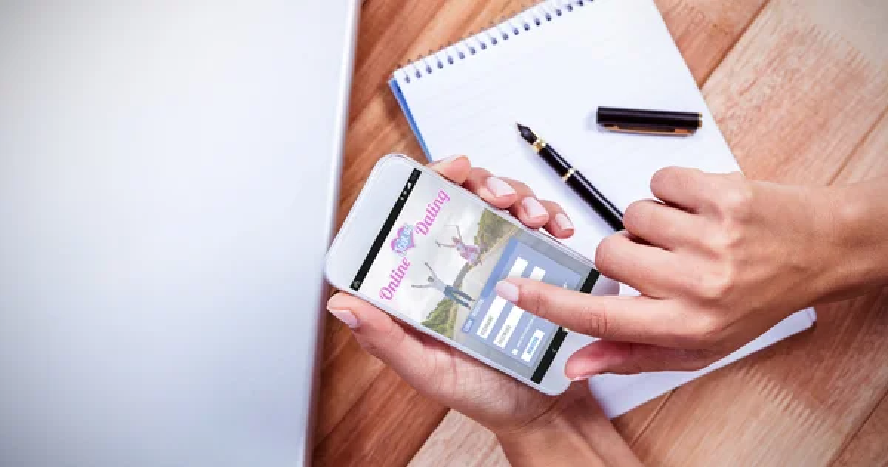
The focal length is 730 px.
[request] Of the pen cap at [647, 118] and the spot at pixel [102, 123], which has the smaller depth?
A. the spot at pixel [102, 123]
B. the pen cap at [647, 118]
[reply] A. the spot at pixel [102, 123]
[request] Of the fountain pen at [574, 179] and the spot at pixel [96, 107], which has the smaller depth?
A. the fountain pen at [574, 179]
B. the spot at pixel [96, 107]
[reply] B. the spot at pixel [96, 107]
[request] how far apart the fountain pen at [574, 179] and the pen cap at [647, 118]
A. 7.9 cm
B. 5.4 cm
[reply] B. 5.4 cm
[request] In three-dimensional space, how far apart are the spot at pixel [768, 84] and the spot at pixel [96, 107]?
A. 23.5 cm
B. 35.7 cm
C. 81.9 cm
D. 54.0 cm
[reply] B. 35.7 cm
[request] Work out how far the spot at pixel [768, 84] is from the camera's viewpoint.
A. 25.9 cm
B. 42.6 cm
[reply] B. 42.6 cm
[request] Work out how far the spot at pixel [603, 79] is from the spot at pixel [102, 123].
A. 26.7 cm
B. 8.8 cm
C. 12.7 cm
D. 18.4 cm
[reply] A. 26.7 cm
